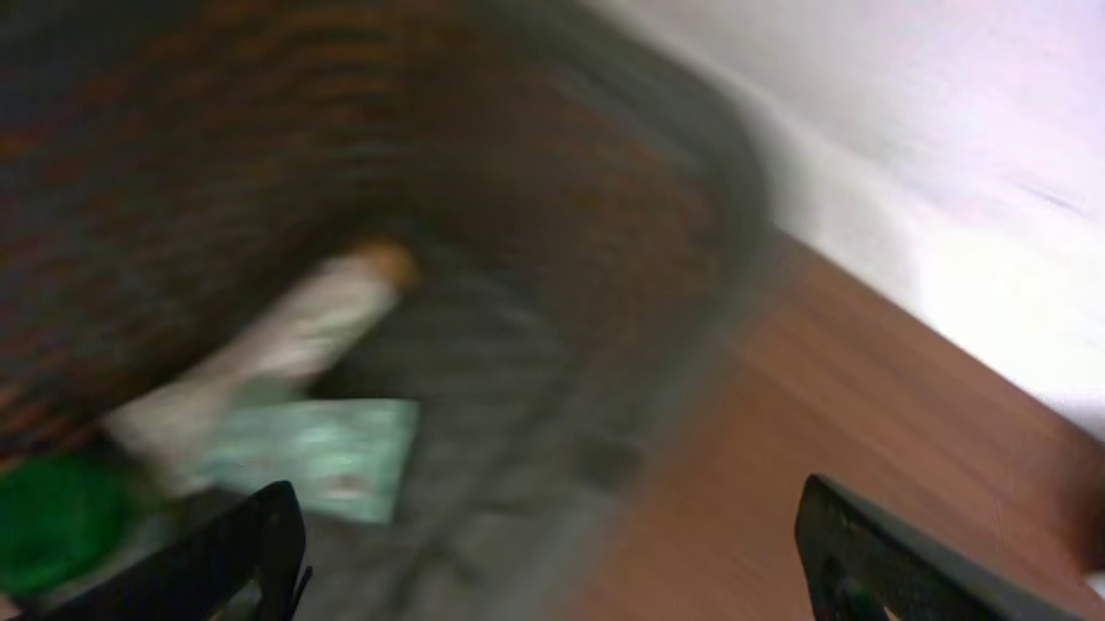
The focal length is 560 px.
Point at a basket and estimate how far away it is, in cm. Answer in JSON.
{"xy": [235, 131], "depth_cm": 31.8}
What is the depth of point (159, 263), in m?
0.332
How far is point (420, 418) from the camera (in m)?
0.417
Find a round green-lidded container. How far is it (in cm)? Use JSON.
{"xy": [63, 497], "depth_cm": 29.7}
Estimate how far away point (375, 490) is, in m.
0.385
